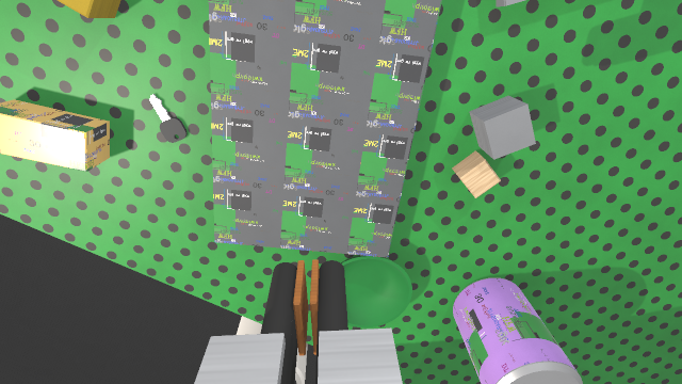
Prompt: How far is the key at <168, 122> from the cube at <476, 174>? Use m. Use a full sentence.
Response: The distance separating the key at <168, 122> and the cube at <476, 174> is roughly 0.255 m.

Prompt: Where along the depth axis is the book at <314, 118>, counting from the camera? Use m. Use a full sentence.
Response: The book at <314, 118> is at a depth of 0.281 m.

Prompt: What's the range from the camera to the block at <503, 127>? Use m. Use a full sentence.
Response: The block at <503, 127> sits 0.280 m from the camera.

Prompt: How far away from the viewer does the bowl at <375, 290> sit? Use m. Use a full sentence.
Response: The camera's distance to the bowl at <375, 290> comes out to 0.380 m.

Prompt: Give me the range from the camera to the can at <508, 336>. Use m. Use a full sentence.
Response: Judging by eye, the can at <508, 336> is 0.312 m from the camera.

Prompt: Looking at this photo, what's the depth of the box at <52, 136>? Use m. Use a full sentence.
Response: The box at <52, 136> has a depth from the camera of 0.274 m.

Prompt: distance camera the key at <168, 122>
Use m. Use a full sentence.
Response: The scene depth at the key at <168, 122> is 0.303 m.

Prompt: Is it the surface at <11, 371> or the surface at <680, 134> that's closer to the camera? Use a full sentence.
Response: In this photo, of the surface at <11, 371> and the surface at <680, 134>, the one closer to the camera is the surface at <680, 134>.

